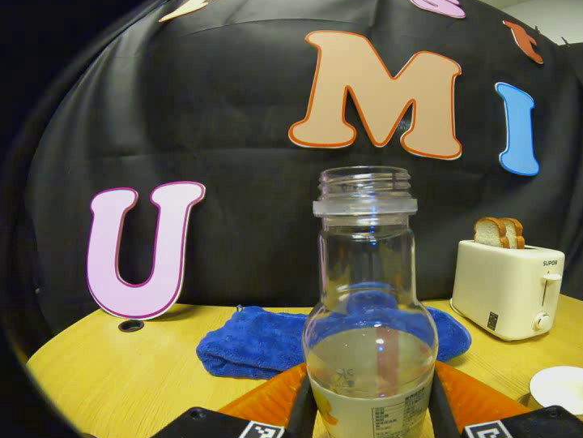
Input: What's the distance from my viewpoint to the white toaster seen at <509, 287>, in mm? Use a full sentence.
Output: The white toaster seen at <509, 287> appears at a camera distance of 245 mm.
Input: When you look at this picture and think about how far things are from the camera, which would you say is nearer, the blue cloth seen at <254, 345> or the surface at <505, 208>? Use a full sentence.
Output: Looking at the blue cloth seen at <254, 345> and the surface at <505, 208>, the camera sits closer to the blue cloth seen at <254, 345>.
Input: The surface at <486, 248> or the surface at <325, 328>: which one is farther away from the camera? Use a full sentence.
Output: When the surface at <486, 248> and the surface at <325, 328> are compared by camera distance, the farther is the surface at <486, 248>.
Input: From where this photo was taken, how far away is the surface at <386, 137>, in mm? Use a full sentence.
Output: The range from the camera to the surface at <386, 137> is 469 mm.
Input: Determine the distance from the blue cloth seen at <254, 345> to the white toaster seen at <509, 287>. In mm, please. Use a full sentence.
Output: Measured in 3D, the distance from the blue cloth seen at <254, 345> to the white toaster seen at <509, 287> is 349 mm.
Input: Would you say the surface at <294, 121> lies more than 200 mm from where the camera is? Return a boolean.
Output: True
Input: Estimate how far from the lens the surface at <164, 203> is. In mm, please. Use a full sentence.
Output: The camera sees the surface at <164, 203> at a depth of 465 mm.
